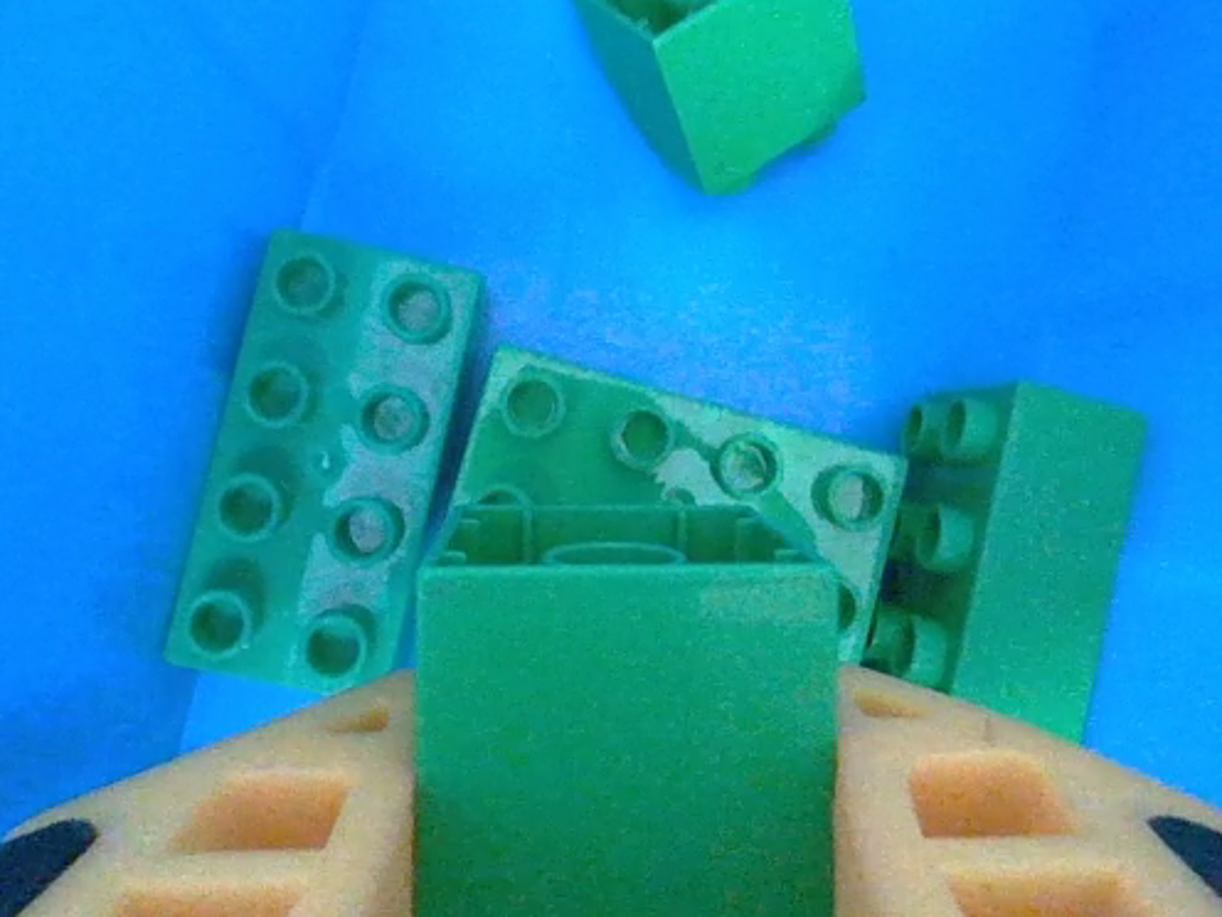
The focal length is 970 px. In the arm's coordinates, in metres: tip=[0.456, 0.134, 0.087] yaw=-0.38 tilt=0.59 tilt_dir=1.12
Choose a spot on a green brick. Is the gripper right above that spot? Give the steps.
Green brick: pixel (627, 735)
Spot straight below the gripper: (620, 718)
Error right in the picture ≈ -0.001 m
Error up in the picture ≈ 0.004 m
Picture right, in the arm's axes = (cos(yaw), sin(yaw)) = (cos(-0.38), sin(-0.38)) = (0.929, -0.371)
Picture up, in the arm's axes = (-sin(yaw), cos(yaw)) = (0.371, 0.929)
Move = error right · picture right + error up · picture up = -0.001 · (0.929, -0.371) + 0.004 · (0.371, 0.929) = (0.001, 0.004) m
New position = tip + move = (0.456, 0.134) + (0.001, 0.004) = (0.457, 0.138) m
Distance to move = √(0.001² + 0.004²) = 0.004 m
Lined up (within 0.02 m)? 0.004 < 0.02, so yes
